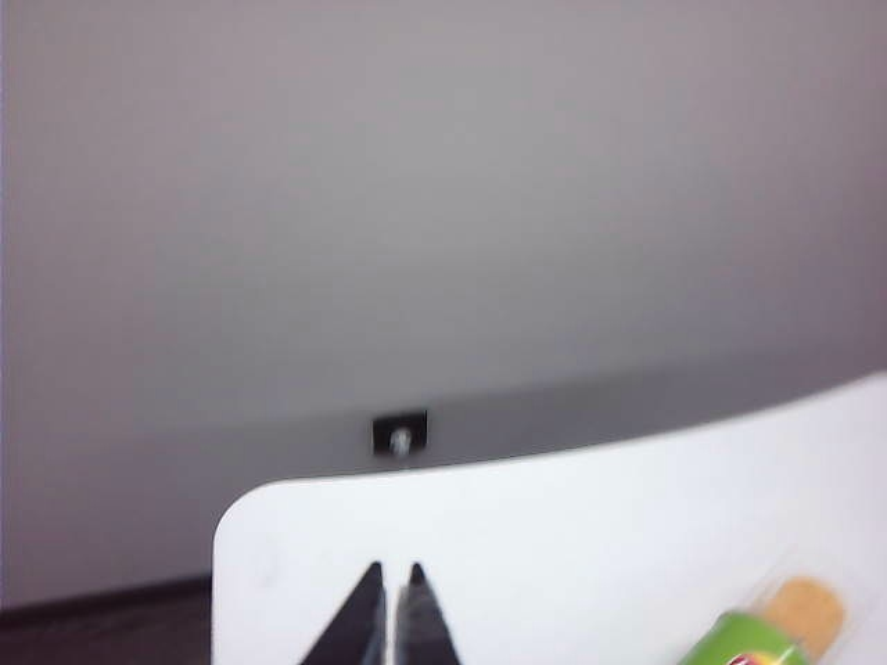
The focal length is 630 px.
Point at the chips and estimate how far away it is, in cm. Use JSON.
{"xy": [808, 610], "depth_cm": 39.2}
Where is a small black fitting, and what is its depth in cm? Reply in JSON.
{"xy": [401, 435], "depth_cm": 98.9}
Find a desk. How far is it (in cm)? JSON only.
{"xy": [556, 525], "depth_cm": 50.2}
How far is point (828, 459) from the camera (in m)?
0.570
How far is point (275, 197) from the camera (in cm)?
69.1
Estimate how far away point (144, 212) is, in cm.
67.0
